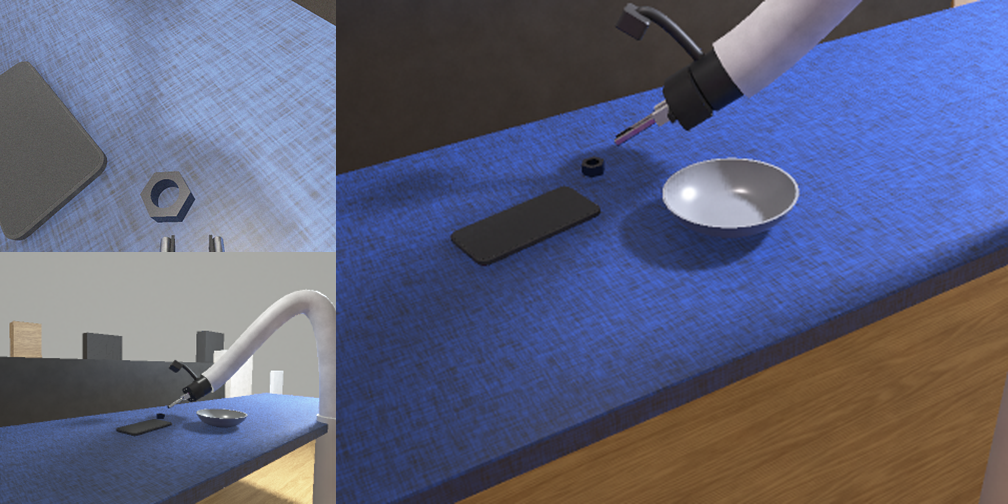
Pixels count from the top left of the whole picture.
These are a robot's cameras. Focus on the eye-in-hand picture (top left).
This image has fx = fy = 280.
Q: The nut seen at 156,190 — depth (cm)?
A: 16.5cm
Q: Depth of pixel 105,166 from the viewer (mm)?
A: 191mm
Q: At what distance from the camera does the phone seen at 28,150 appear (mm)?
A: 210mm
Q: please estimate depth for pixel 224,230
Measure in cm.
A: 15.0cm
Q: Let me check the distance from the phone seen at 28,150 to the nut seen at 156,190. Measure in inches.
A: 4.2in
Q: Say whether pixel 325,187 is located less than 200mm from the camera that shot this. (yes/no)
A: Yes
